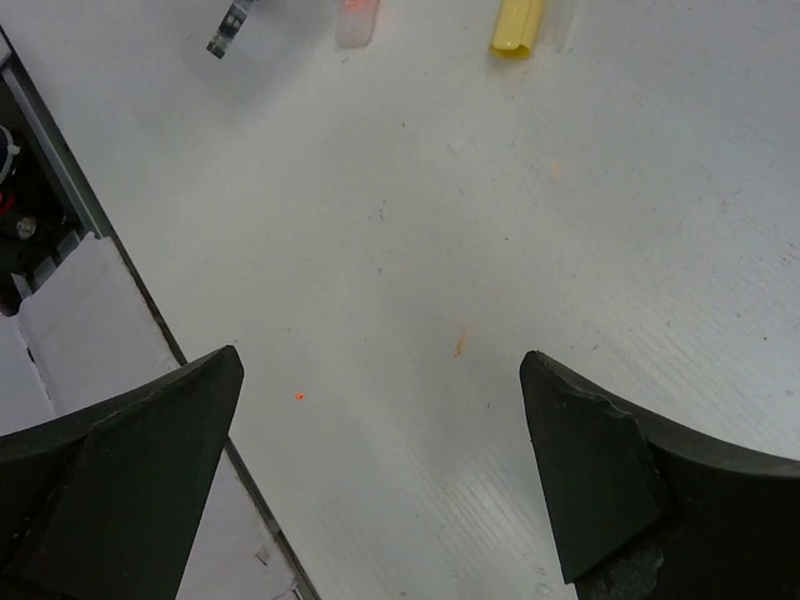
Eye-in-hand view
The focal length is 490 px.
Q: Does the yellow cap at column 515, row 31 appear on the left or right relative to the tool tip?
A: right
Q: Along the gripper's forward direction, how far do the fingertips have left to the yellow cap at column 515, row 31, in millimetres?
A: 198 millimetres
